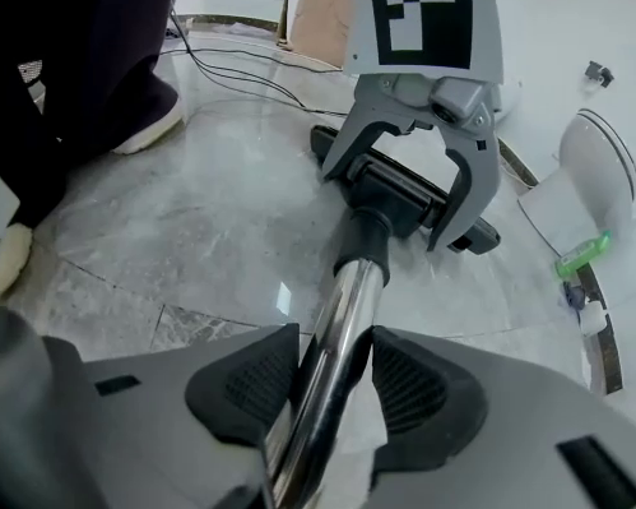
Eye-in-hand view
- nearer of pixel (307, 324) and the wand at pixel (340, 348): The wand at pixel (340, 348).
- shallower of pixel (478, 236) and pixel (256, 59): Pixel (478, 236).
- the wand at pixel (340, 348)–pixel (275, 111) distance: 14.0 inches.
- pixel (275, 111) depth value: 10.9 inches.
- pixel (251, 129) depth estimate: 9.2 inches.
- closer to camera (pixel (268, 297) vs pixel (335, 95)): Pixel (268, 297).
